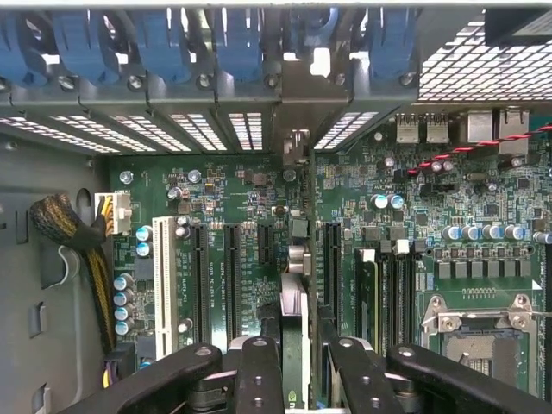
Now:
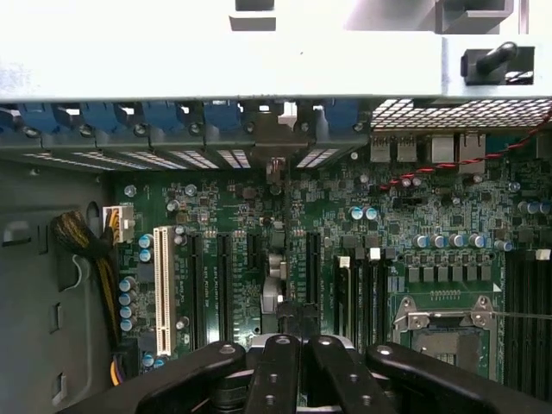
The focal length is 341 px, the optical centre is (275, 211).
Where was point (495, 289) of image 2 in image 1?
[534, 286]
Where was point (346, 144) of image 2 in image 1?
[390, 102]
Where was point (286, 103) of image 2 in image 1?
[317, 50]
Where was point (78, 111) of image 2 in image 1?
[56, 58]
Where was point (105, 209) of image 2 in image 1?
[97, 195]
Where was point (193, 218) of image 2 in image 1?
[197, 208]
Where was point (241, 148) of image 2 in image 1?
[259, 110]
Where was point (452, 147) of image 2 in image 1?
[490, 125]
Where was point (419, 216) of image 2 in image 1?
[449, 205]
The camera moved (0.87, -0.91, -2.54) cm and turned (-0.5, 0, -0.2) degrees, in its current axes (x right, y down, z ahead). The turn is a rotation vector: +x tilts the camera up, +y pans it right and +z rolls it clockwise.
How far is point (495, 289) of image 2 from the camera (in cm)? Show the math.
Match in image 1: (534, 286)
Lens distortion: small
Corrected for the turn = (534, 286) rotated by (0.5, 0, 0.2) degrees = (533, 284)
Parallax in x = 533 - 495 = 38 px
Pixels from centre = 533 - 275 = 258 px
Depth = (focal length × move right - pixels from centre × move ahead) / parallax = (341 × 0.87 - 258 × (-2.54)) / 38 = (296.67 - (-655.32)) / 38 = 951.99 / 38 = 25.1 cm
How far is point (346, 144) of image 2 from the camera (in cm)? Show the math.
Match in image 1: (390, 102)
Lens distortion: small
Corrected for the turn = (390, 102) rotated by (0.5, 0, 0.2) degrees = (391, 99)
Parallax in x = 391 - 346 = 45 px
Pixels from centre = 391 - 275 = 116 px
Depth = (focal length × move right - pixels from centre × move ahead) / parallax = (341 × 0.87 - 116 × (-2.54)) / 45 = (296.67 - (-294.64)) / 45 = 591.31 / 45 = 13.1 cm
